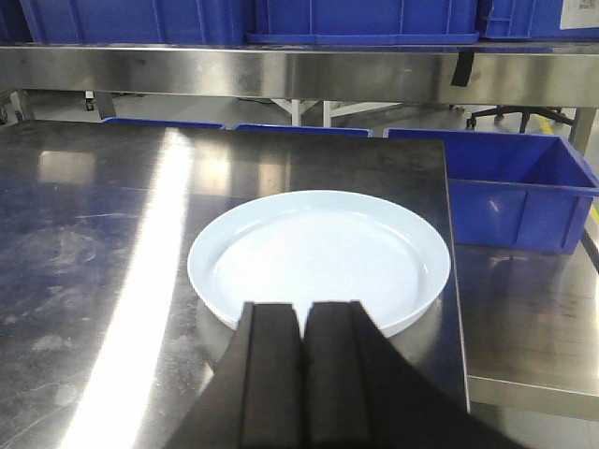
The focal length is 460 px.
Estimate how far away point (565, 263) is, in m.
0.920
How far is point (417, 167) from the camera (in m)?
0.505
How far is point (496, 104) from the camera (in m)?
0.543
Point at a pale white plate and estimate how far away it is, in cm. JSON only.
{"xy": [300, 248], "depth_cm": 36.9}
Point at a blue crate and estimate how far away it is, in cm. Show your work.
Position in the image: (290, 21)
Edge pixels: (255, 21), (474, 21)
Size in the image = 474 - 255 = 219 px
Actual size ~ 33.0 cm
Depth = focal length * actual size / size in the image = 460 * 33.0 / 219 = 69.3 cm
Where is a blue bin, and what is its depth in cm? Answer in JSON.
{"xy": [522, 189], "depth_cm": 91.7}
